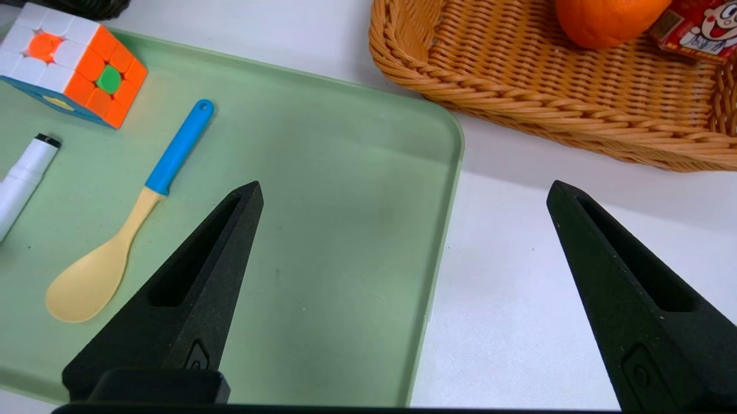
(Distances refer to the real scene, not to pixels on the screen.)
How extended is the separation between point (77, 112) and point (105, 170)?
4.5 cm

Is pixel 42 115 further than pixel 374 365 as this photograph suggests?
Yes

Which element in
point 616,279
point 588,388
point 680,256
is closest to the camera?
point 616,279

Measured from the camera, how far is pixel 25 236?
0.891 feet

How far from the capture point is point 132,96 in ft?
0.962

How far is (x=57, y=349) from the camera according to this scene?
0.834 ft

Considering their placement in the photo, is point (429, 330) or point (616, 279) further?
point (429, 330)

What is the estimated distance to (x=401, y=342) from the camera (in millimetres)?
257

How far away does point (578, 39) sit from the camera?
274 millimetres

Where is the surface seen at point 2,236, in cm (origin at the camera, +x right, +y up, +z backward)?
(-26.6, -1.9, -26.7)

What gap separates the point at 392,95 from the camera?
29.0 centimetres

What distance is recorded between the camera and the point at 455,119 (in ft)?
0.934

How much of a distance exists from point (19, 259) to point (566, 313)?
39.5 centimetres

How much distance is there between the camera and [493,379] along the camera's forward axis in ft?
0.832

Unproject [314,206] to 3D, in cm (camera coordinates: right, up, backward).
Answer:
(-4.2, 0.3, -27.9)

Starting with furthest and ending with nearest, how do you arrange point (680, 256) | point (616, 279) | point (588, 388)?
point (680, 256) > point (588, 388) > point (616, 279)

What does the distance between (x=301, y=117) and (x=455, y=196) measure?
0.135m

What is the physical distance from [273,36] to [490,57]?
0.179 m

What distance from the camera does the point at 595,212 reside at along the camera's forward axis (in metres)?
0.100

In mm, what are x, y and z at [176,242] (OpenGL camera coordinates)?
(-143, -24, -272)

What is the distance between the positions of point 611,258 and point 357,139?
0.743ft

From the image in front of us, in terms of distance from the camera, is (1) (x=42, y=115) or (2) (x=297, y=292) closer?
(2) (x=297, y=292)

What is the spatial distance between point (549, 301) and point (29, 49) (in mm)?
391
